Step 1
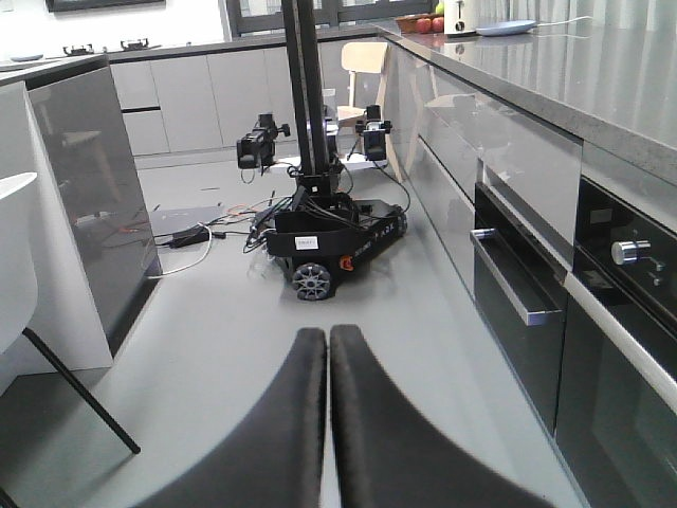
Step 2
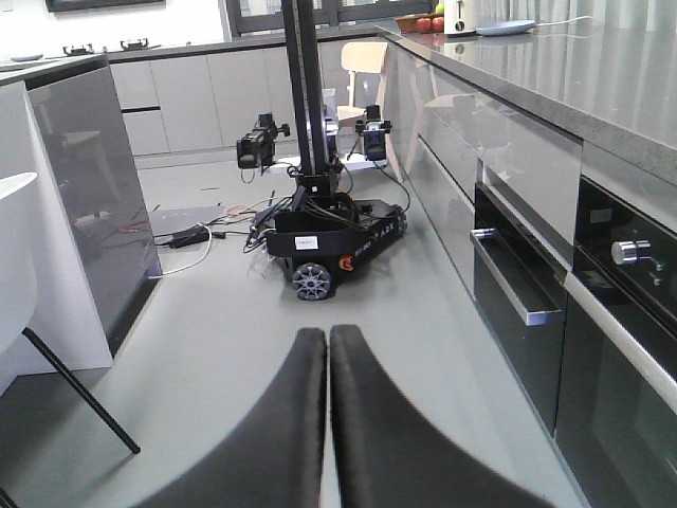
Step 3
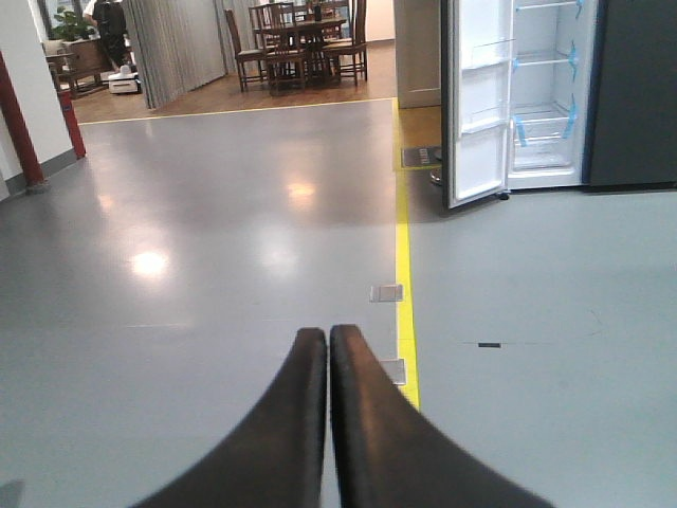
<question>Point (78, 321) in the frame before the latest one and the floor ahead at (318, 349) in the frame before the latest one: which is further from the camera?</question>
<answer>Point (78, 321) in the frame before the latest one</answer>
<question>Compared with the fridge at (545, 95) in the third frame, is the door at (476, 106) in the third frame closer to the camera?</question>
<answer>Yes</answer>
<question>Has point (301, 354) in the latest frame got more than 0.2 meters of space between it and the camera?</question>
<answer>No</answer>
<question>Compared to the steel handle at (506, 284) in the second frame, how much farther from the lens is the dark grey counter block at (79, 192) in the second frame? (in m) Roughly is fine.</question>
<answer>0.4 meters</answer>
